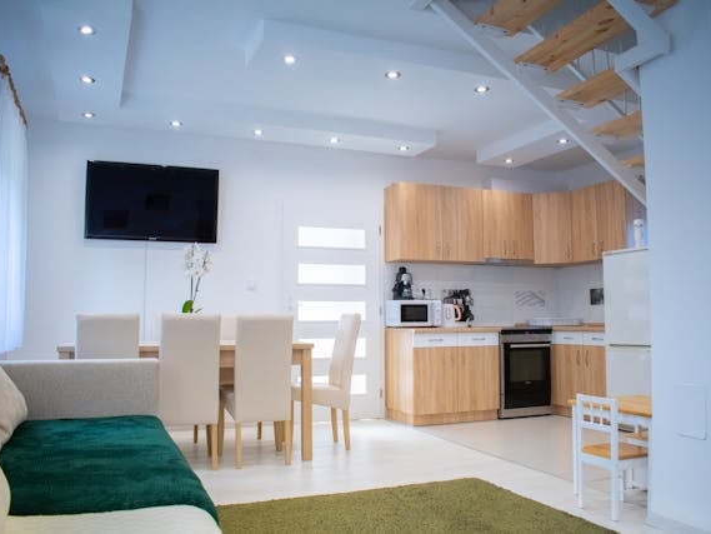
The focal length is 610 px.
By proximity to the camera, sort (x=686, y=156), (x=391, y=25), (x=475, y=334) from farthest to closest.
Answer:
(x=475, y=334), (x=391, y=25), (x=686, y=156)

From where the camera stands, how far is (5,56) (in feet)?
13.9

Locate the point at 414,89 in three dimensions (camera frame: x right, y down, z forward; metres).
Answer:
(0.45, -1.37, 4.69)

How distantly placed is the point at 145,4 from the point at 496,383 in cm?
458

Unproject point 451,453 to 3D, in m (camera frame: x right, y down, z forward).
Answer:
(0.73, 1.41, 4.58)

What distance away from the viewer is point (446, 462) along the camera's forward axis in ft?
14.1

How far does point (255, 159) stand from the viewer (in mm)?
5981

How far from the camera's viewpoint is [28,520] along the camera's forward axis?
156 centimetres

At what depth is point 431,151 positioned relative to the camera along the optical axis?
21.4 feet

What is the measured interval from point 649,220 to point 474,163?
13.2 ft

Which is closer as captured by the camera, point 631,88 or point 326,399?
point 631,88

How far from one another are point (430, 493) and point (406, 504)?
265 millimetres

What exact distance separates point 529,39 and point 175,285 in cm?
364

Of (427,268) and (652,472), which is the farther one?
(427,268)

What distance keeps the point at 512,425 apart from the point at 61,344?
4.15 m

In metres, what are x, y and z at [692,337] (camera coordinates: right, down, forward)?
(1.57, 0.32, 2.82)

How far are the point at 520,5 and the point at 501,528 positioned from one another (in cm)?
255

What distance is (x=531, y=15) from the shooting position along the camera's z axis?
309 centimetres

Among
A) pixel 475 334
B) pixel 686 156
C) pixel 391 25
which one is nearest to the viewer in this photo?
pixel 686 156

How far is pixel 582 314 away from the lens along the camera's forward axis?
6.90m

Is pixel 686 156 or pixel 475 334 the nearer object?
pixel 686 156

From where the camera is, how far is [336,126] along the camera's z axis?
5.57 meters

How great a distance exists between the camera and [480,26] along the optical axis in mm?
3369
